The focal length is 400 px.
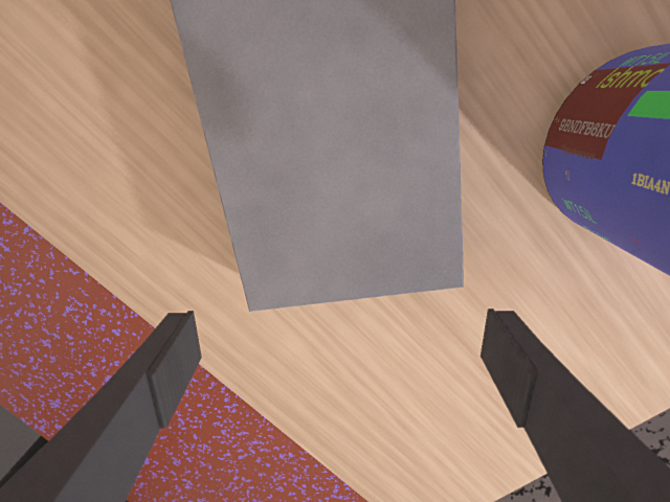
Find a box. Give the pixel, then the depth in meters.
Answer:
[331, 142], 0.144 meters

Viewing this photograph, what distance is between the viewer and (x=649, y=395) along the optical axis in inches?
8.44

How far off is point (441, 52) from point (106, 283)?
0.602ft

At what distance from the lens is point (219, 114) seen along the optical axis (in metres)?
0.141

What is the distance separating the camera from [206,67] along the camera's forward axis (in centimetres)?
13.6

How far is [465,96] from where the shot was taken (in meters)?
0.162

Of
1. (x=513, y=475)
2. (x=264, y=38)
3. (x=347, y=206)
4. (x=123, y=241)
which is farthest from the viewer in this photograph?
(x=513, y=475)

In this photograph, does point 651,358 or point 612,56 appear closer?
point 612,56

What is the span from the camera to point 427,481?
242 mm

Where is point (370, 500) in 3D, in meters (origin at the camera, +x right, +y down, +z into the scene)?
(0.022, 0.157, 0.250)

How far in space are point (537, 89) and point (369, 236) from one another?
0.297 feet

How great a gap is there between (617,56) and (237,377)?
0.745 feet

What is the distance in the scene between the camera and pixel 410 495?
0.810 ft

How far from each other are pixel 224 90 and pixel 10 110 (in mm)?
104

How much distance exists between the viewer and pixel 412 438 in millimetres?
230

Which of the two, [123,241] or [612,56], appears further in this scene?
[123,241]

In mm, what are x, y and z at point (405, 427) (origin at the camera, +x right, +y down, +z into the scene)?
(40, 101, 227)

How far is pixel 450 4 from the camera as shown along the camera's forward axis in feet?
0.418
